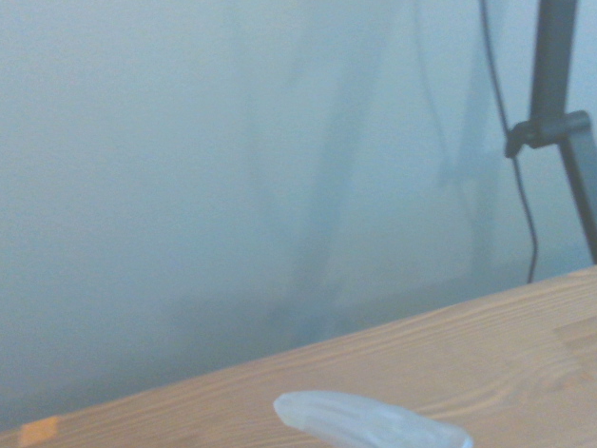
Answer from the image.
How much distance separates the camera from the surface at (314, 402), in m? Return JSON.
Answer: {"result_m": 0.359}
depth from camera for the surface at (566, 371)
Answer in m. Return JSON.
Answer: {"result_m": 0.377}
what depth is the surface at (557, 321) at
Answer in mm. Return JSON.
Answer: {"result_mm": 408}
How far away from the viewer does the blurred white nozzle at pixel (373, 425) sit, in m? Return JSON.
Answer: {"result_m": 0.347}
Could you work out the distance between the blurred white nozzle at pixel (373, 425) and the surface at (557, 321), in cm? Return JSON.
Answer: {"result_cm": 15.9}
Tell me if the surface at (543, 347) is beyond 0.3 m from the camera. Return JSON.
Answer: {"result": true}
